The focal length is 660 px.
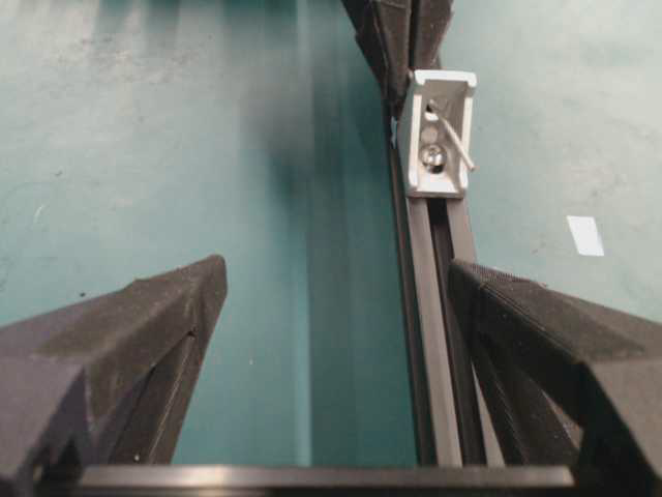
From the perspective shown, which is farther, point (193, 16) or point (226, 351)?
point (193, 16)

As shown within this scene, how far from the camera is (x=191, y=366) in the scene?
0.468 ft

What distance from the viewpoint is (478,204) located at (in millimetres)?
256

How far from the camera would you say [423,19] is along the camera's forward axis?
8.39 inches

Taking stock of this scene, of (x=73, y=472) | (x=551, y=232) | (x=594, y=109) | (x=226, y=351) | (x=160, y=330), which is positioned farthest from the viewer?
(x=594, y=109)

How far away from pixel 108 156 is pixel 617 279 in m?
0.196

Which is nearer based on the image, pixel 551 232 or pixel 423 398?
pixel 423 398

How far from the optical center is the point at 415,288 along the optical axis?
19.1 centimetres

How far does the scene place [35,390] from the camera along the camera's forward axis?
89 mm

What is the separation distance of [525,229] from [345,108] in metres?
0.089

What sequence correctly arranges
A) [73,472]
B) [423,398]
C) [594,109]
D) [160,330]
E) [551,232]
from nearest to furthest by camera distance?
[73,472] < [160,330] < [423,398] < [551,232] < [594,109]

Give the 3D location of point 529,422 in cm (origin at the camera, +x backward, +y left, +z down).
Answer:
(-12.8, -4.1, 3.5)

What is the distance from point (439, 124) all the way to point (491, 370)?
0.099m

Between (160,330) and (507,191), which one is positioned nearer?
(160,330)

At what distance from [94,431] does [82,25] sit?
24.2 cm

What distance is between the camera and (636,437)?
8.9 cm

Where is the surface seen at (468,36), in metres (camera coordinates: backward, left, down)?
(-0.312, -0.070, -0.098)

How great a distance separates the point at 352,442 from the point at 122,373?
0.370 ft

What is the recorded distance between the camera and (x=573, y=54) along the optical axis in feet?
1.027

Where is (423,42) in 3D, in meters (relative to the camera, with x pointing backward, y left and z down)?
(-0.215, -0.034, -0.066)

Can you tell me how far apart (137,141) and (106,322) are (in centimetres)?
16.1

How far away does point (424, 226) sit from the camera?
201 mm

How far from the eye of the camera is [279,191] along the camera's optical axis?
0.249 m
